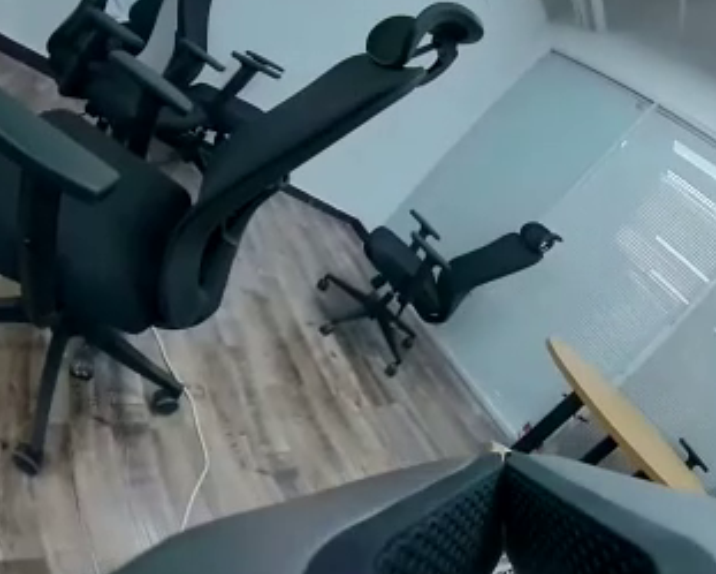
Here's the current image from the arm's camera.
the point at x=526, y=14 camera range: 218 centimetres
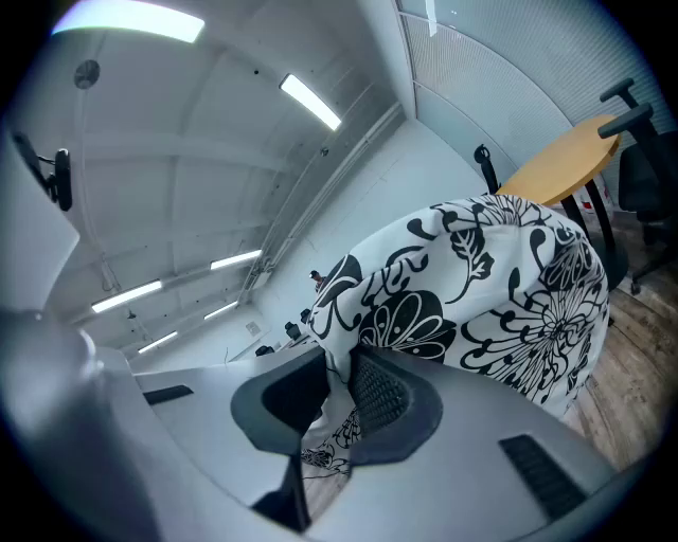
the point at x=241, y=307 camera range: 591 centimetres
